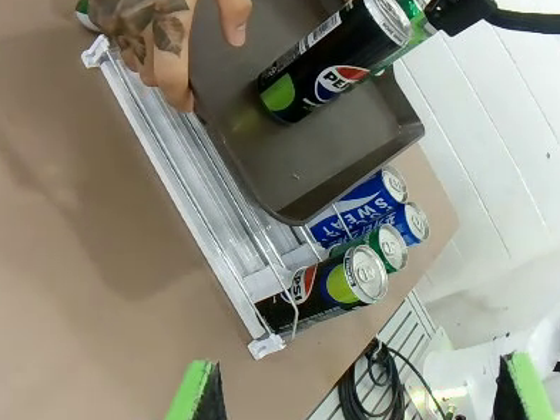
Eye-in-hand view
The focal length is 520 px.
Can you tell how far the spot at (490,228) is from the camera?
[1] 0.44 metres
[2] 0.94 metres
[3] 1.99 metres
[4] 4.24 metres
[3] 1.99 metres
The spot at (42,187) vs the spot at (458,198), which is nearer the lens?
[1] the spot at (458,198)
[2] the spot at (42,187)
[2] the spot at (42,187)
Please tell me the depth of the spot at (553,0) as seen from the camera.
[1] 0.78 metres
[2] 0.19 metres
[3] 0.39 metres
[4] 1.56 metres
[4] 1.56 metres
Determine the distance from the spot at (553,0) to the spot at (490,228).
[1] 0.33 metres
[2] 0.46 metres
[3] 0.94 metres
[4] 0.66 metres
[3] 0.94 metres
